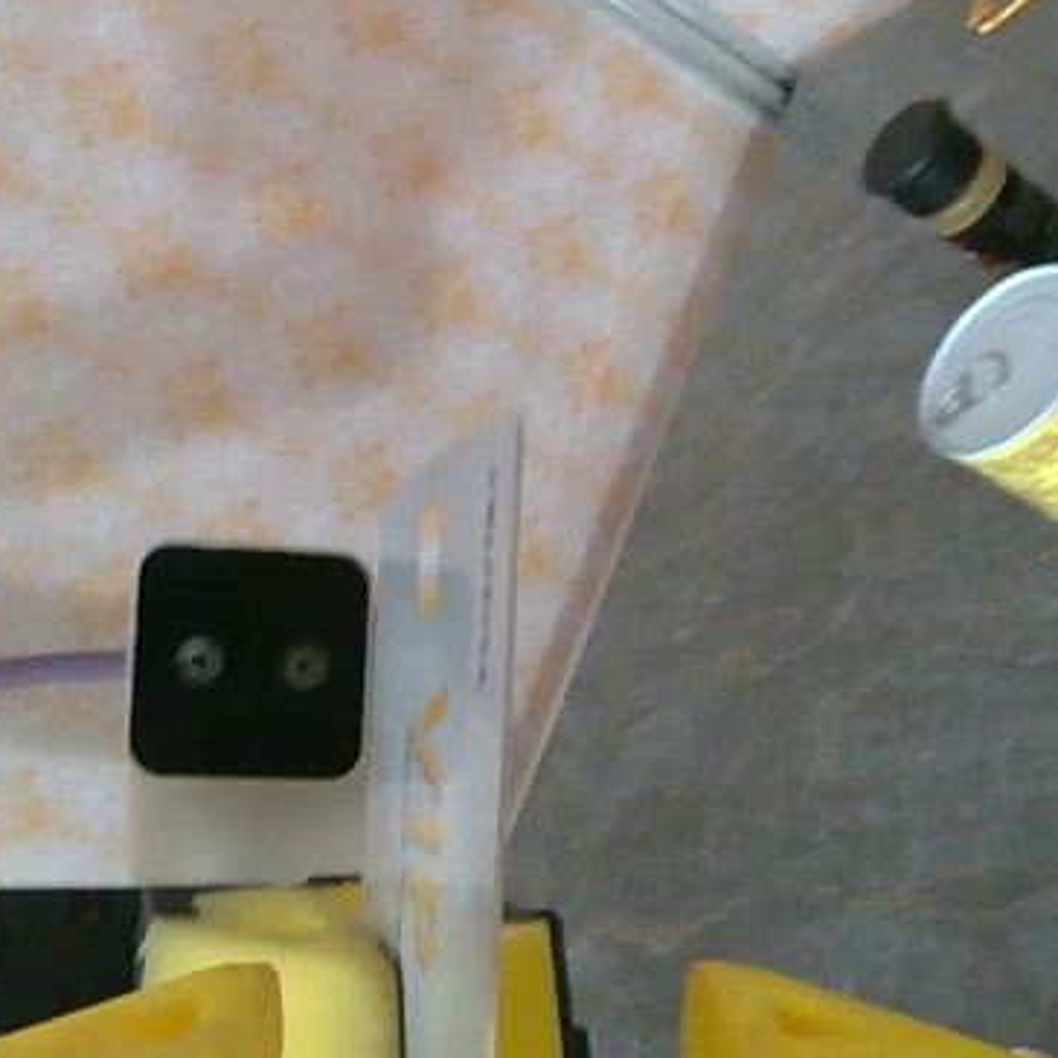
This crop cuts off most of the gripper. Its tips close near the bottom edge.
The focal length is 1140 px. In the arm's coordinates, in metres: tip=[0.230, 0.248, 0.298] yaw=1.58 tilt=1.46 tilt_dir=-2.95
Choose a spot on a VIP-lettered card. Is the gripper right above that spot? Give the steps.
VIP-lettered card: at (446, 748)
Going straight down, the gripper lands at: (487, 1016)
Gap right in the picture: about 0.003 m
Gap up in the picture: about 0.025 m
Picture right, in the arm's axes = (cos(yaw), sin(yaw)) = (cos(1.58), sin(1.58)) = (-0.009, 1.000)
Picture up, in the arm's axes = (-sin(yaw), cos(yaw)) = (-1.000, -0.009)
Move = gap right * picture right + gap up * picture up = 0.003 * (-0.009, 1.000) + 0.025 * (-1.000, -0.009) = (-0.025, 0.003) m
Target = tip + move = (0.230, 0.248) + (-0.025, 0.003) = (0.205, 0.251) m
Distance to move = sqrt((-0.025)^2 + 0.003^2) = 0.025 m
Lined up (within 0.02 m)? 0.025 >= 0.02, so no
